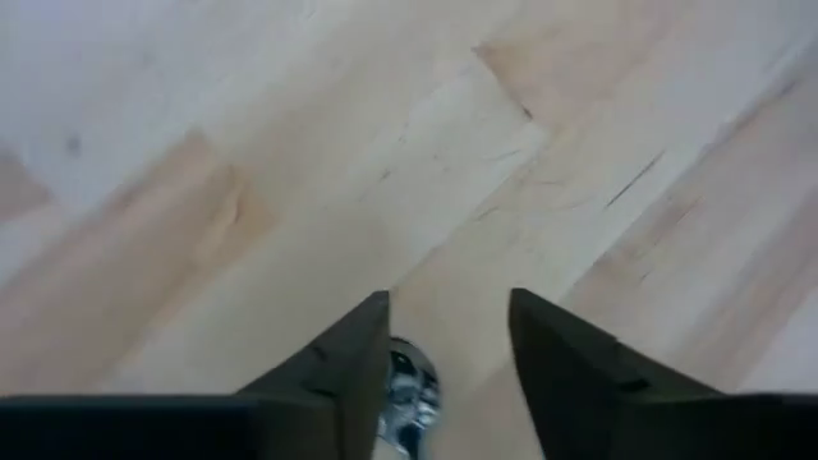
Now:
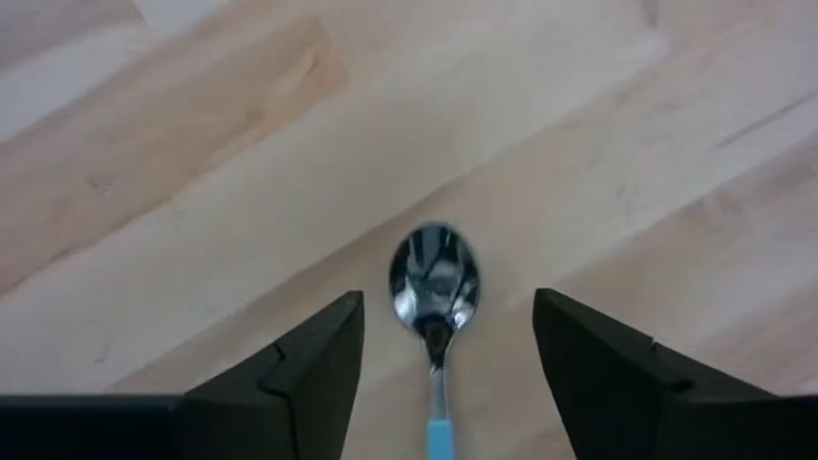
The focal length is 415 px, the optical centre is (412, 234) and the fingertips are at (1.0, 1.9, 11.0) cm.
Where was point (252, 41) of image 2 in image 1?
[173, 200]
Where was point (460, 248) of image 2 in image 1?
[415, 359]
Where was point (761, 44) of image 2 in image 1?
[618, 114]
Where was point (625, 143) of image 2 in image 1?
[532, 220]
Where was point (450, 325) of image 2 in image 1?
[420, 427]
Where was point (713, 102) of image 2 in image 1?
[595, 169]
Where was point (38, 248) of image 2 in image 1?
out of view
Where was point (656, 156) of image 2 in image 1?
[560, 225]
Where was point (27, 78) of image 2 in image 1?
out of view
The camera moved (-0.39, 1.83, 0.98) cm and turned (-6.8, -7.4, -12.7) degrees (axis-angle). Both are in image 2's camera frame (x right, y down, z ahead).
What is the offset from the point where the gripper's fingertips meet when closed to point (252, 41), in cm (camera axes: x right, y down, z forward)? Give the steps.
In image 1: (173, 200)
Lens distortion: small
Without the rotation = (173, 200) rotated by (6.8, 7.4, 12.7) degrees = (253, 109)
Shift in y = 109 − 41 = 68 px
Pixels from centre = 109 − 234 = -125 px
Depth = (focal length × move down − pixels from centre × move ahead) ÷ shift = (415 × 1.83 − (-125) × 0.98) ÷ 68 = (759.45 − (-122.5)) ÷ 68 = 881.95 ÷ 68 = 13.0 cm
Right of the camera = (x − centre x) × depth ÷ focal length = (252 − 412) × 13.0 ÷ 415 = -5.0 cm
Down from the camera = (y − centre y) × depth ÷ focal length = (41 − 234) × 13.0 ÷ 415 = -6.0 cm
From the fingertips = (right, down, depth) − fingertips = (-5.0, -6.0, 13.0) − (1.0, 1.9, 11.0) = (-6.0, -7.9, 2.0) cm
Between the fingers? no
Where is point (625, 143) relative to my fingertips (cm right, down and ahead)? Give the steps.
In image 1: (532, 220)
Lens distortion: small
Without the rotation = (532, 220) rotated by (6.8, 7.4, 12.7) degrees = (599, 203)
Shift in y = 203 − 143 = 60 px
Pixels from centre = 203 − 234 = -31 px
Depth = (focal length × move down − pixels from centre × move ahead) ÷ shift = (415 × 1.83 − (-31) × 0.98) ÷ 60 = (759.45 − (-30.38)) ÷ 60 = 789.83 ÷ 60 = 13.2 cm
Right of the camera = (x − centre x) × depth ÷ focal length = (625 − 412) × 13.2 ÷ 415 = 6.8 cm
Down from the camera = (y − centre y) × depth ÷ focal length = (143 − 234) × 13.2 ÷ 415 = -2.9 cm
From the fingertips = (right, down, depth) − fingertips = (6.8, -2.9, 13.2) − (1.0, 1.9, 11.0) = (5.8, -4.8, 2.2) cm
Between the fingers? no
